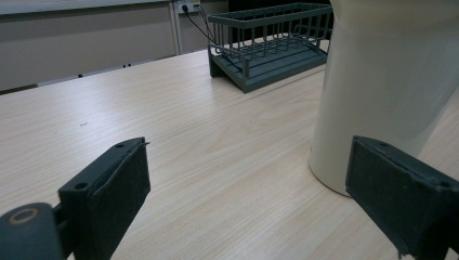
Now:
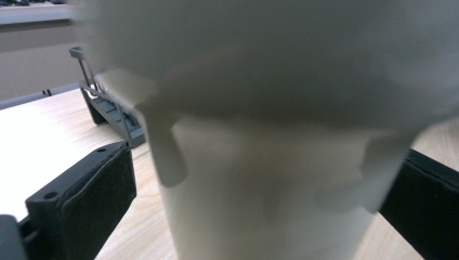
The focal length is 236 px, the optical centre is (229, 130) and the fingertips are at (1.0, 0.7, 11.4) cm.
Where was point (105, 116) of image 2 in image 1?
[224, 69]
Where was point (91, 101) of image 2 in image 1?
[213, 57]
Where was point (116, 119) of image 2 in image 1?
[234, 71]
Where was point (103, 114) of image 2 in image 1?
[222, 67]
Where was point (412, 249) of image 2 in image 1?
out of view
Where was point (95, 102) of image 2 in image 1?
[218, 58]
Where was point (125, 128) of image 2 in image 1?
[241, 77]
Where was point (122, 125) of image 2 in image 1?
[242, 74]
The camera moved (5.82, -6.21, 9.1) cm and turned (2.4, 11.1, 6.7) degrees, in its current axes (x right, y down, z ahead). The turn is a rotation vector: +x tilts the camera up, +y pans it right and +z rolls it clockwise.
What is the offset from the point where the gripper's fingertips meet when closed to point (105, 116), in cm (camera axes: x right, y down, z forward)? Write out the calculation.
In image 1: (224, 69)
Lens distortion: small
With the camera's turn undone = (224, 69) rotated by (-2.4, -11.1, -6.7) degrees = (171, 82)
Parallax in x = 171 − 105 = 66 px
Pixels from centre = 171 − 229 = -58 px
Depth = (focal length × move right − pixels from centre × move ahead) ÷ parallax = (236 × 5.82 − (-58) × 9.1) ÷ 66 = (1373.52 − (-527.8)) ÷ 66 = 1901.32 ÷ 66 = 28.8 cm
Right of the camera ≈ -15.3 cm
Down from the camera ≈ -1.7 cm
Offset = (right, down, depth) − fingertips = (-15.3, -1.7, 28.8) − (1.0, 0.7, 11.4) = (-16.3, -2.4, 17.4) cm
Between the fingers? no
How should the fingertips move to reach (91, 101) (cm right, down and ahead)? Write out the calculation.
In image 1: (213, 57)
Lens distortion: small
With the camera's turn undone = (213, 57) rotated by (-2.4, -11.1, -6.7) degrees = (158, 70)
Parallax in x = 158 − 91 = 67 px
Pixels from centre = 158 − 229 = -71 px
Depth = (focal length × move right − pixels from centre × move ahead) ÷ parallax = (236 × 5.82 − (-71) × 9.1) ÷ 67 = (1373.52 − (-646.1)) ÷ 67 = 2019.62 ÷ 67 = 30.1 cm
Right of the camera ≈ -17.8 cm
Down from the camera ≈ -3.7 cm
Offset = (right, down, depth) − fingertips = (-17.8, -3.7, 30.1) − (1.0, 0.7, 11.4) = (-18.8, -4.4, 18.7) cm
Between the fingers? no
